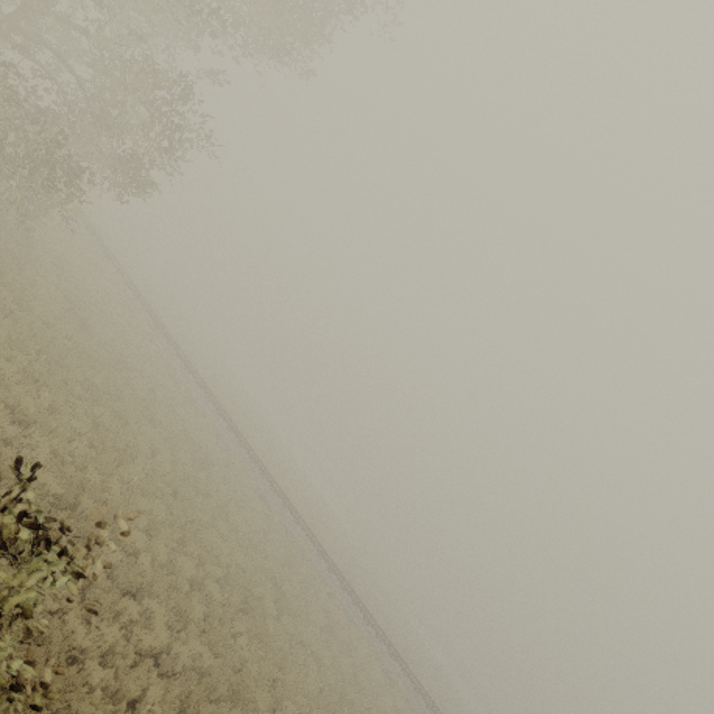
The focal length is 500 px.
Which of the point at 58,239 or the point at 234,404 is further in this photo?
the point at 234,404

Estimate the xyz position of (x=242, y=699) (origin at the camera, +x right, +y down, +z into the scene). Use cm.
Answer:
(-237, 709, 1011)

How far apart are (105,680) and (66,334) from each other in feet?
36.3

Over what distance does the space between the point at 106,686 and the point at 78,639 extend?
3.41ft

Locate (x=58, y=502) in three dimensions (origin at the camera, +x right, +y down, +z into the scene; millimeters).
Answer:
(-5837, 2879, 9785)

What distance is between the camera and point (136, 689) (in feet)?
25.2

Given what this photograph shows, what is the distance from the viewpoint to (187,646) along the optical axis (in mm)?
9882

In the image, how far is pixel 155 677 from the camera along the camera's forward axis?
8.35 metres

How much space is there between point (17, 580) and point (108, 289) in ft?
85.7

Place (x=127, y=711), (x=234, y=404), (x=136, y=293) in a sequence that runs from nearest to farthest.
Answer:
(x=127, y=711)
(x=136, y=293)
(x=234, y=404)

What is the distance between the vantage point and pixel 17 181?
15.4 meters

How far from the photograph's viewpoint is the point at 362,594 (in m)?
33.5

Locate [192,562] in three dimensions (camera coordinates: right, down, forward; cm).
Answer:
(-418, 524, 1259)

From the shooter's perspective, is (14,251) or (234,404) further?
(234,404)

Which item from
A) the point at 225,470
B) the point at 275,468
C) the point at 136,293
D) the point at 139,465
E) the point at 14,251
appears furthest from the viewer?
the point at 275,468

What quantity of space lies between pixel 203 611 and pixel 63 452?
16.2 feet

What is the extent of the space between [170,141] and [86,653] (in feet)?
50.4

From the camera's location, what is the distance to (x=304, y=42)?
1892 centimetres

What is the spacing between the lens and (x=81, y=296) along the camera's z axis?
20.3 m

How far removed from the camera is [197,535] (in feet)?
46.6

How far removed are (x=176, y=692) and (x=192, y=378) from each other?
884 inches

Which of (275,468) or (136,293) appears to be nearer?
(136,293)
